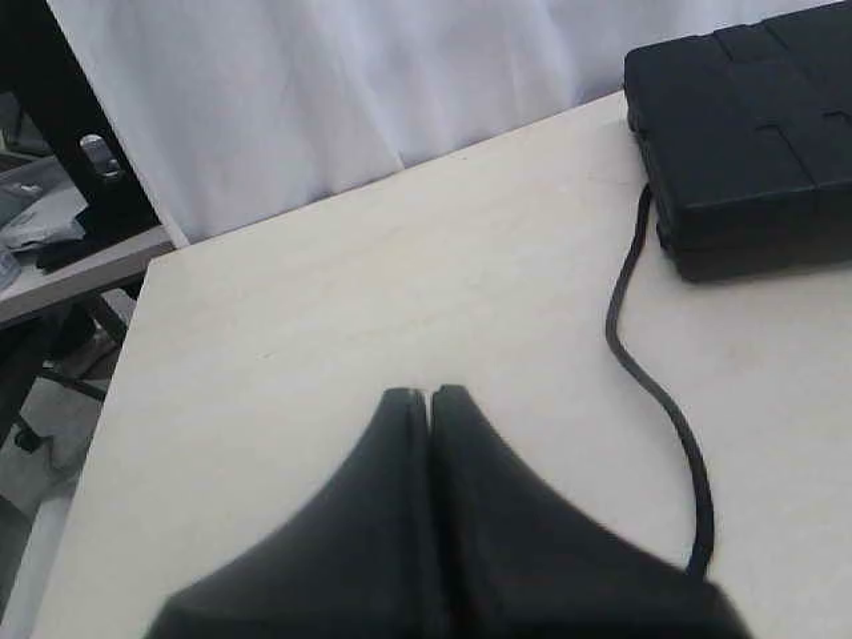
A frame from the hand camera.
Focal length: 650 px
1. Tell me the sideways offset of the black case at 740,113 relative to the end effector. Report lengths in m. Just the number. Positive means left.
-0.207
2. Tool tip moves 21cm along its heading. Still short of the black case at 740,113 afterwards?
yes
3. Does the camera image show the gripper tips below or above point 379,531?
above
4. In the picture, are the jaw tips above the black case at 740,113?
no
